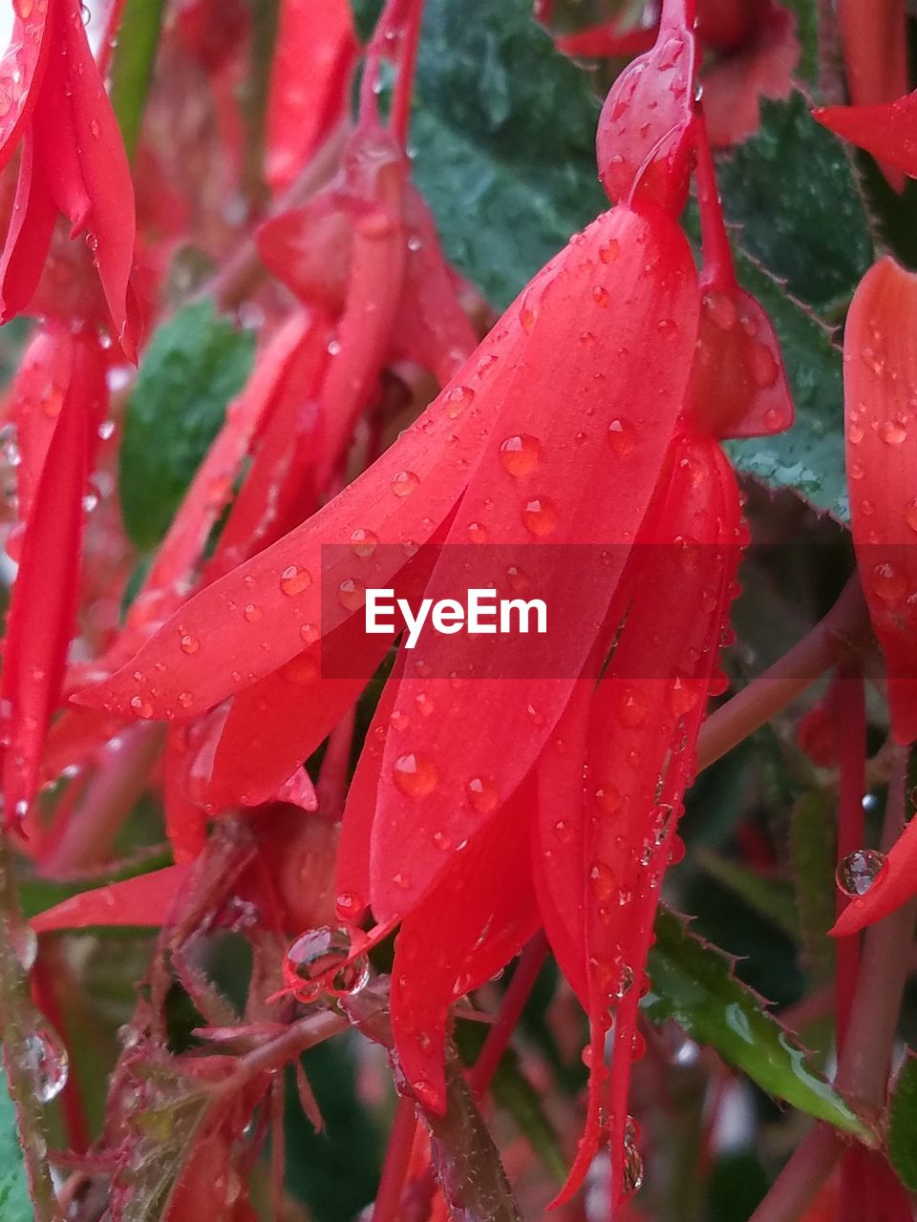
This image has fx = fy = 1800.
how long is the red petal @ x=651, y=749
1: 0.030 metres
2: 0.020 metres
3: 0.046 metres
4: 0.071 metres
3
If I'm looking through this camera, how far away is the red petal @ x=651, y=749?
1: 0.108 metres
2: 0.021 metres
3: 0.036 metres
4: 0.063 metres
1
